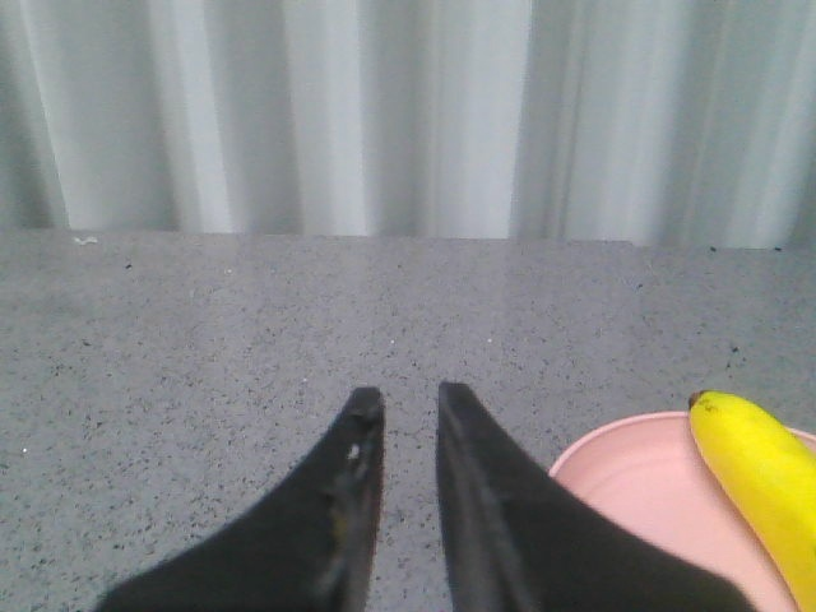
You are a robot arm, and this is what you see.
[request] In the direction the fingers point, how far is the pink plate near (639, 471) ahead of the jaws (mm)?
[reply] 177 millimeters.
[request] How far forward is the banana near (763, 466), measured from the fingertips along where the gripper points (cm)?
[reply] 13.7 centimeters.
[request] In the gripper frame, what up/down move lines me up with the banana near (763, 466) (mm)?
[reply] Down by 105 millimeters.
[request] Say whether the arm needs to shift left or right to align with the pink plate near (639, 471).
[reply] Right.
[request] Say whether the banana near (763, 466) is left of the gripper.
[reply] No.
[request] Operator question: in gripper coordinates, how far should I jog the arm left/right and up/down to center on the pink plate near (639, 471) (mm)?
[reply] Right by 124 millimeters, down by 138 millimeters.
